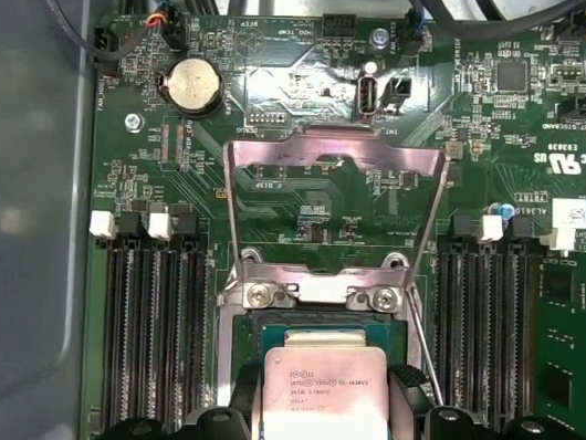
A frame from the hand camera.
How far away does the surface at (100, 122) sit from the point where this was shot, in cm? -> 17
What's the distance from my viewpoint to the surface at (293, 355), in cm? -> 15
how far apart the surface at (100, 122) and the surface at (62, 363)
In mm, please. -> 91
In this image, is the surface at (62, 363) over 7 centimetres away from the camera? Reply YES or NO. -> YES
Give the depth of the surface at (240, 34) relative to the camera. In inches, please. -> 7
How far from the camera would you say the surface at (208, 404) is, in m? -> 0.17
